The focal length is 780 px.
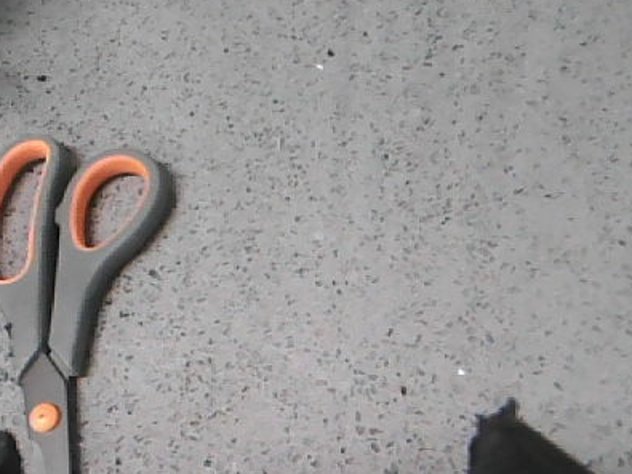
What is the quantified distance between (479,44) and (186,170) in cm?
13.0

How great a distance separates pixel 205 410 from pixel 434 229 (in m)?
0.104

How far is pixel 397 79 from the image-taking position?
0.326 metres

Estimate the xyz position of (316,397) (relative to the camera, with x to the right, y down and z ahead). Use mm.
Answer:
(0, 53, 257)

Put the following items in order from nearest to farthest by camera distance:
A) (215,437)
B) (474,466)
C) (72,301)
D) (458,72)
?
(474,466) < (215,437) < (72,301) < (458,72)

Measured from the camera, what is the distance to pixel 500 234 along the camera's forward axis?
282 millimetres

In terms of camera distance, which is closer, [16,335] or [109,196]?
[16,335]

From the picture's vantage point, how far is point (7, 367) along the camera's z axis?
27.6cm

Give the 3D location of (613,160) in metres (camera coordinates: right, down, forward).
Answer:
(0.106, -0.027, 0.293)

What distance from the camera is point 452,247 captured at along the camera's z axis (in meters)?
0.282

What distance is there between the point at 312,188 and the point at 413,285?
57 millimetres

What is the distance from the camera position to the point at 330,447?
248 mm

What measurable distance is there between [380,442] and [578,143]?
134mm

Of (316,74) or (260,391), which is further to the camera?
(316,74)

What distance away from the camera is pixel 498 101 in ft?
1.029

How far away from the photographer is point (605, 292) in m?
0.266

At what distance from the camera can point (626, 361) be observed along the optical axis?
0.829 ft

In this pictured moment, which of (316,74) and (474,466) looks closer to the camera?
(474,466)

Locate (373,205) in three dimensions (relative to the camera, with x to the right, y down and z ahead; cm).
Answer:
(2.1, -1.2, 29.5)

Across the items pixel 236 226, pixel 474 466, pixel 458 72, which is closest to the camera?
pixel 474 466

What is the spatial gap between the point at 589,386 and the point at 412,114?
0.124 metres

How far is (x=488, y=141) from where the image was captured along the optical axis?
0.304 metres
